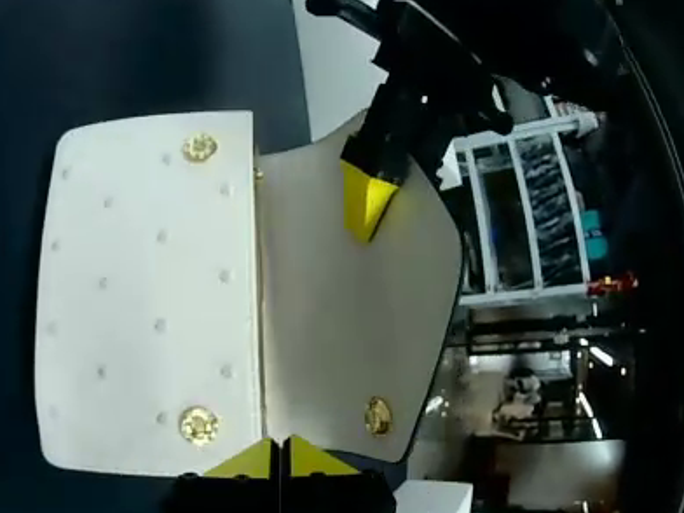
**Question:** Let me check the distance from the studded panel at (145,300) to the spot at (562,461). Give it in millimeters.
**Answer:** 3729

**Question:** What is the distance between the camera and the studded panel at (145,300)? Give it in millimeters.
**Answer:** 173

**Question:** The spot at (349,82) and the spot at (323,250): which of them is farther from the lens?
**Answer:** spot at (349,82)

**Question:** Say which is nearer to the lens: the spot at (285,313) or the spot at (562,461).
**Answer:** spot at (285,313)

**Question:** which is nearer, the spot at (517,229) or the spot at (444,142)
**Answer:** spot at (444,142)

